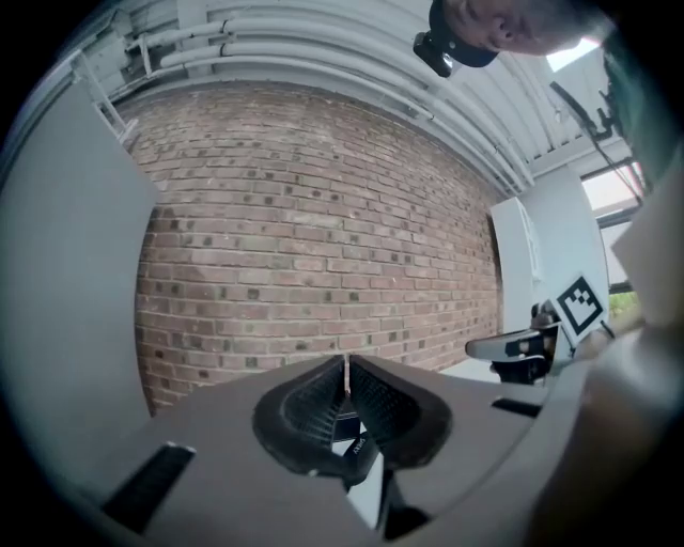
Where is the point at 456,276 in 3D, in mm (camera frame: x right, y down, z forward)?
(677, 15, 854)

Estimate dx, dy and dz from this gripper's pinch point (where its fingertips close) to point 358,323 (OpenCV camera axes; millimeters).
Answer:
(47, 141, 501)

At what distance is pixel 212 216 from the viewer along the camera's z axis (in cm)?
47.3

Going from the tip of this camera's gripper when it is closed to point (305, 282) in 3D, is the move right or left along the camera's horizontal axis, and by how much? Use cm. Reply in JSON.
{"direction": "left", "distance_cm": 14.9}

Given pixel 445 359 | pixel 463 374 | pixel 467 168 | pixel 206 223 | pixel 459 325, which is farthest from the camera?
pixel 467 168

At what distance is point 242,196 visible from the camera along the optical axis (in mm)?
519

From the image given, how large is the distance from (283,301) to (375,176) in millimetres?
730

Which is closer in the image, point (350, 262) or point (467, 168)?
point (350, 262)

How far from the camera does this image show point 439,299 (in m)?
0.779

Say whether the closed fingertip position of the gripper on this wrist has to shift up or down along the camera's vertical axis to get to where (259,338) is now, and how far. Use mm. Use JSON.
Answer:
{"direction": "down", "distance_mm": 164}

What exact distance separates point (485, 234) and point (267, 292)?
5.278 ft

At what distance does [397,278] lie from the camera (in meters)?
0.697

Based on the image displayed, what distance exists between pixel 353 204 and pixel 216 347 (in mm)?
766

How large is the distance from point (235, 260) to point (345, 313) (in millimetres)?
441

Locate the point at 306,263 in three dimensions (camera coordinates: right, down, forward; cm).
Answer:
(-13.9, -3.8, 57.2)

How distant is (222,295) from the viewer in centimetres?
46.0

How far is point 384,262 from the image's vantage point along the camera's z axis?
0.685 meters

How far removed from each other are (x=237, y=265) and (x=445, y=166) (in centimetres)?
152.7

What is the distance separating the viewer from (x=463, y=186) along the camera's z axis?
106.2cm

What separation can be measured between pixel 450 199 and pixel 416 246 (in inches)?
22.49

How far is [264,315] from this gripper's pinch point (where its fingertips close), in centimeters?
48.7

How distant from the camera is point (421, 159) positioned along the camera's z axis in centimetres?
91.2

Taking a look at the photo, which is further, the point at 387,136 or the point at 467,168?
the point at 467,168

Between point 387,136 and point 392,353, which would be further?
point 387,136

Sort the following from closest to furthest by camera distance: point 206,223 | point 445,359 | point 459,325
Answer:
point 206,223, point 445,359, point 459,325

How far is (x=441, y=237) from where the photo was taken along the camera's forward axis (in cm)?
84.7

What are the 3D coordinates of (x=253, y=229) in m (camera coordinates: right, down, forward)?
(-0.327, -0.161, 0.523)
